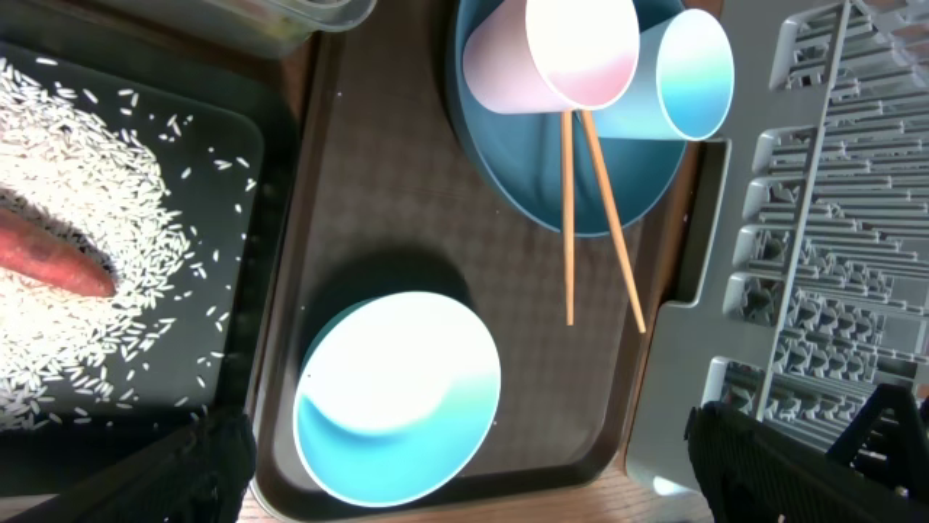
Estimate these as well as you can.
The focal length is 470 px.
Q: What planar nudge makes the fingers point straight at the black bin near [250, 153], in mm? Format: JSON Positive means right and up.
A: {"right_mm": -112, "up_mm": 16}
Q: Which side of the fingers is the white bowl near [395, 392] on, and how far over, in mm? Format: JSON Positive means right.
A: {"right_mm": -45}
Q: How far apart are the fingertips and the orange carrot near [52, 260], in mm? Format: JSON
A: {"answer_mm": 200}
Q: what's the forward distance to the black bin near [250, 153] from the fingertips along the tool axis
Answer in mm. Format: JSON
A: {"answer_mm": 172}
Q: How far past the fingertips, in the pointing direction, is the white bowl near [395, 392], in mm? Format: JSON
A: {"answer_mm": 160}
